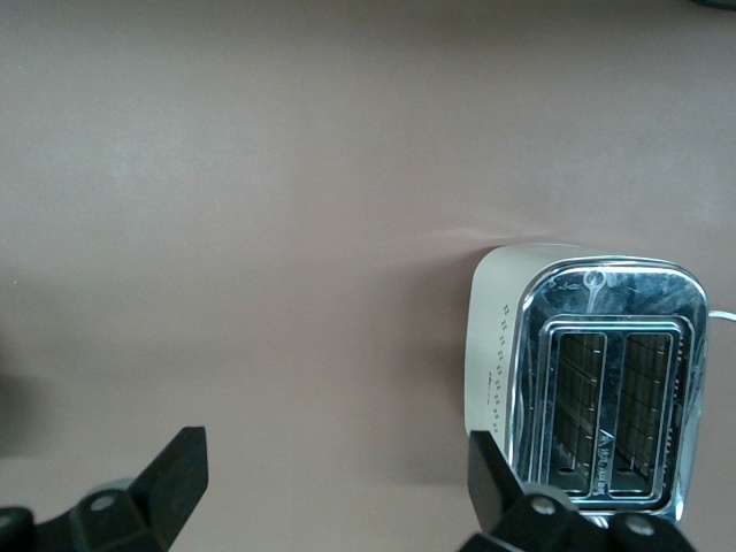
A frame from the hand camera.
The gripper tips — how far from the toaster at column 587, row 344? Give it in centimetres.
27.2 centimetres
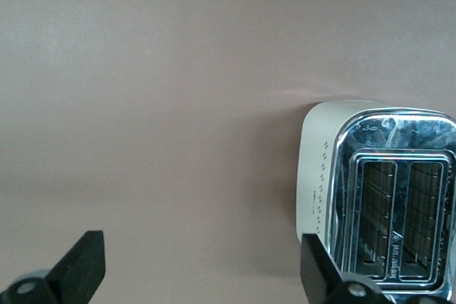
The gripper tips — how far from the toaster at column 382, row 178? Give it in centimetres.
29.7 centimetres
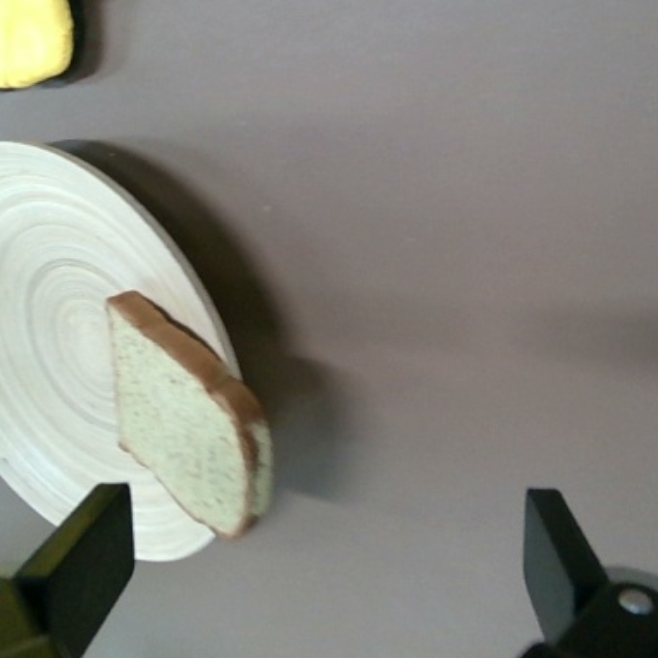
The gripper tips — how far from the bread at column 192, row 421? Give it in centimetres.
22.0 centimetres
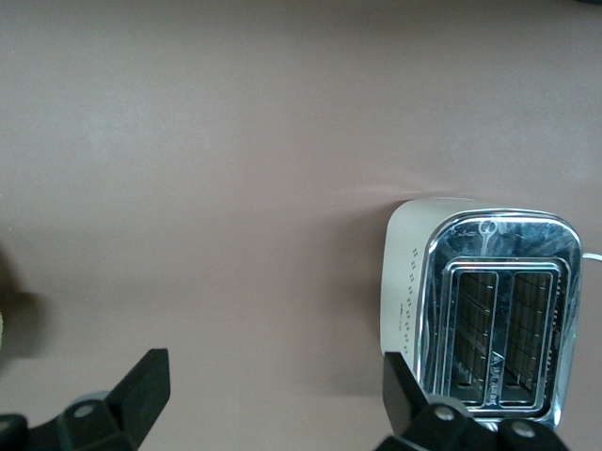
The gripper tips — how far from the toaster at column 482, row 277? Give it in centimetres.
26.6 centimetres
